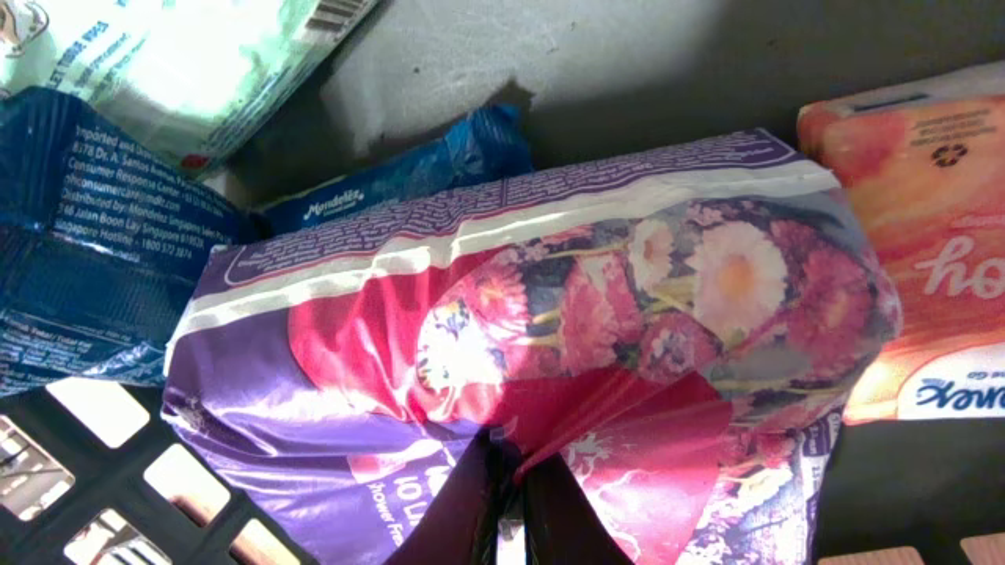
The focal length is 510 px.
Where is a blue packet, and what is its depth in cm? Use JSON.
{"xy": [113, 228], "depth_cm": 10.3}
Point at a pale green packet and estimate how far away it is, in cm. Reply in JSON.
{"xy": [186, 68], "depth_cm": 9.7}
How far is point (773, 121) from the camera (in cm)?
11.6
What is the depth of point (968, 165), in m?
0.088
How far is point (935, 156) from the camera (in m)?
0.090
